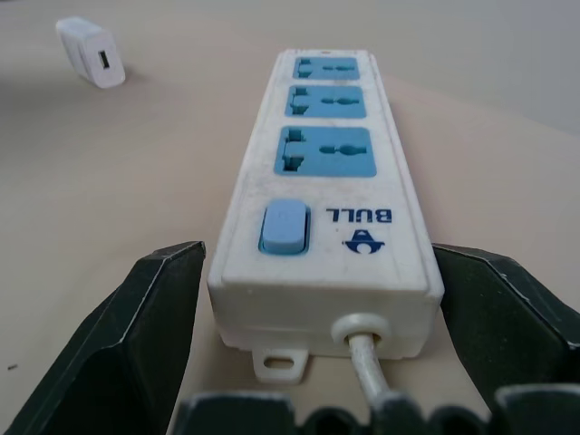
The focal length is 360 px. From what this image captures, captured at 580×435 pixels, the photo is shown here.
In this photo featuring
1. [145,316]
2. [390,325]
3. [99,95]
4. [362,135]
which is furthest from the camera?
[99,95]

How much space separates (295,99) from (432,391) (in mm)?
114

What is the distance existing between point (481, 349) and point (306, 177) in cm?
6.3

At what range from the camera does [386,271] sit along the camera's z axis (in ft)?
0.268

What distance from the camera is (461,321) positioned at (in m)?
0.081

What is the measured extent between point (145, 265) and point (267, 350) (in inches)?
1.60

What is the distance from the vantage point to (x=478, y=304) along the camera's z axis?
0.244 feet

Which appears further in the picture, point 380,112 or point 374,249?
point 380,112

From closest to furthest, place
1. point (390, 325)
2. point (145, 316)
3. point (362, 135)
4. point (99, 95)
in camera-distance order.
point (145, 316)
point (390, 325)
point (362, 135)
point (99, 95)

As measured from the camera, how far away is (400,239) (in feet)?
0.291

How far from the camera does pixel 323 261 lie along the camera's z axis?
0.084m

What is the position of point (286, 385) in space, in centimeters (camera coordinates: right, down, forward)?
(0.0, 4.4, 9.3)

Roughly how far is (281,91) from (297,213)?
0.082 meters

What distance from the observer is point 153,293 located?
0.218ft

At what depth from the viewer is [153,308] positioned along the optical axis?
6.5 centimetres

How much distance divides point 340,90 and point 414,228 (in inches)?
3.30

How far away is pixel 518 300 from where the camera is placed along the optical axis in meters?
0.064

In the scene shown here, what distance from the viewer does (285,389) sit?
0.304 ft

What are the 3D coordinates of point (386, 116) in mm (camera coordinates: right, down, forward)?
(39, -38, 136)

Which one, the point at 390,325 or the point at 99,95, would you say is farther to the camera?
the point at 99,95

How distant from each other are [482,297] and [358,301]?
0.026m

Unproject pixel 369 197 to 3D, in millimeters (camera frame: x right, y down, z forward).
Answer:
(24, -5, 101)

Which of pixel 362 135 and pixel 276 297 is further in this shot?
pixel 362 135
